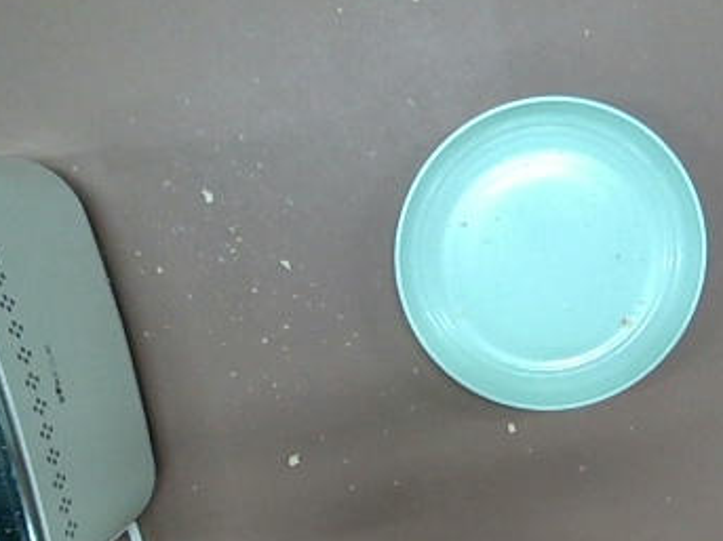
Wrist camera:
Edge to edge, the blue plate @ x=551, y=262 spans 7.8 inches.
